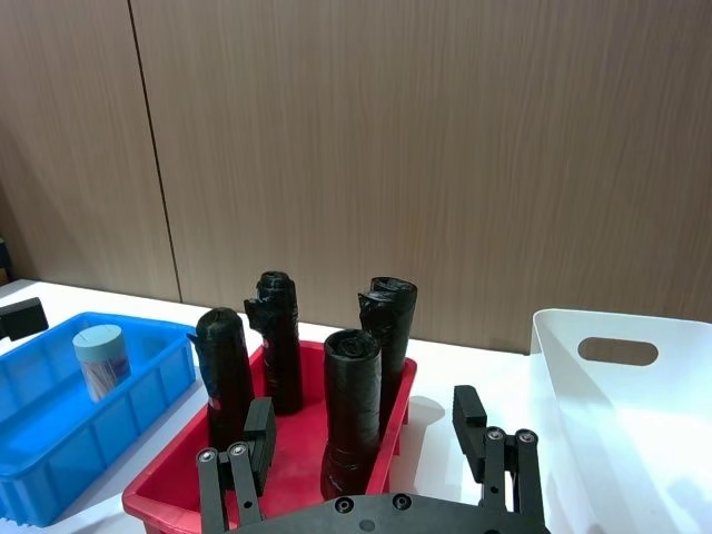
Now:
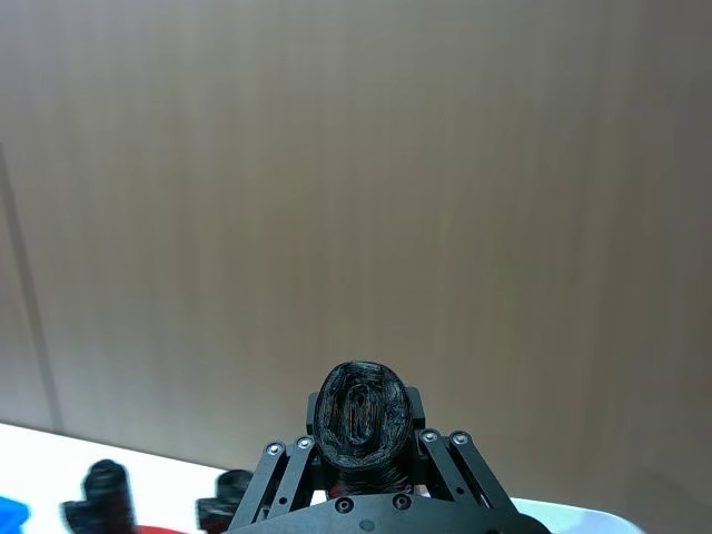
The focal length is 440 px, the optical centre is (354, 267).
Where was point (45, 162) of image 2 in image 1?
[175, 46]
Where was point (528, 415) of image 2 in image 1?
[622, 255]
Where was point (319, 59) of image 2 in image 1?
out of view
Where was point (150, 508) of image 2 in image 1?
hidden
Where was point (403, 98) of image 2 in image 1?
out of view
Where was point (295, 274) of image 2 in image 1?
[410, 134]
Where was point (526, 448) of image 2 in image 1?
[618, 287]
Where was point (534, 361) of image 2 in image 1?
[632, 201]
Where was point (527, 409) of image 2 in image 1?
[622, 249]
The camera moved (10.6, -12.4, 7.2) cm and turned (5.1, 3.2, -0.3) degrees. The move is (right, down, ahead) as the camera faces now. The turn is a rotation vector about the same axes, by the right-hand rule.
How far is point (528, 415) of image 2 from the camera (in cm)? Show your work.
Same point in image 1: (622, 255)
Lens distortion: small
Without the rotation = (622, 255) rotated by (-5.1, -3.2, 0.3) degrees = (590, 295)
Shift in y = 295 − 415 = -120 px
Pixels from centre = 295 − 267 = 28 px
Depth = (focal length × move down − pixels from centre × move ahead) / shift = (440 × (-12.4) − 28 × 7.2) / (-120) = (-5456 − 201.6) / (-120) = -5657.6 / (-120) = 47.1 cm
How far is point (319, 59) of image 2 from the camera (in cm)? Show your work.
Same point in image 1: out of view, so can't triangulate
Depth by eye ≈ 42.0 cm
